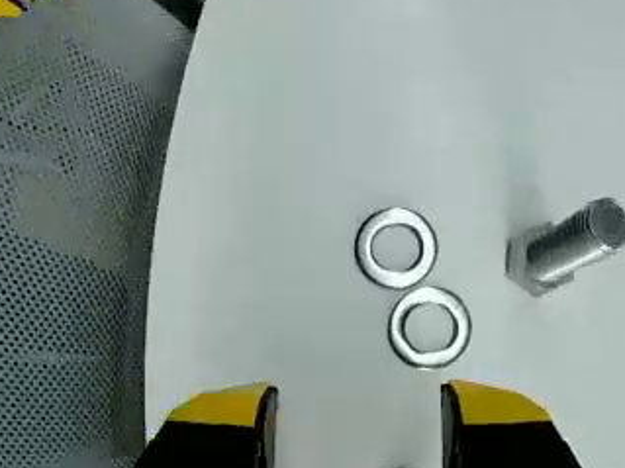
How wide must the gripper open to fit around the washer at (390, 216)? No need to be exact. 3 centimetres or so.
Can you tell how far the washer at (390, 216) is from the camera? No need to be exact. Depth: 19 centimetres.
